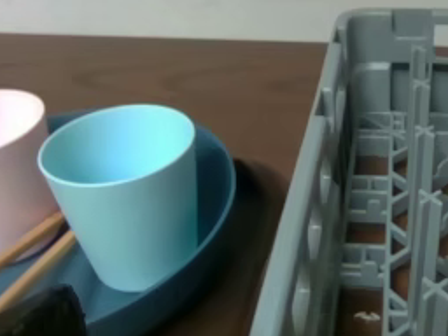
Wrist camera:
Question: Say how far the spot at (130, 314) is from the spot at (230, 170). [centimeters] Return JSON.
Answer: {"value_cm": 9.7}

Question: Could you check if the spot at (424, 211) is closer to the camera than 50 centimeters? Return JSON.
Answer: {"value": true}

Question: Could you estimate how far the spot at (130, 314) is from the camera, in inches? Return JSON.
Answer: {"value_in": 11.1}

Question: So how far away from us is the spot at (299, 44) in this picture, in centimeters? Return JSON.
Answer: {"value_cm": 60.2}

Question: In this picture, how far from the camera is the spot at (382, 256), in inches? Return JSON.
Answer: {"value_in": 12.1}

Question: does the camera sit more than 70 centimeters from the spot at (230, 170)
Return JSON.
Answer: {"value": false}

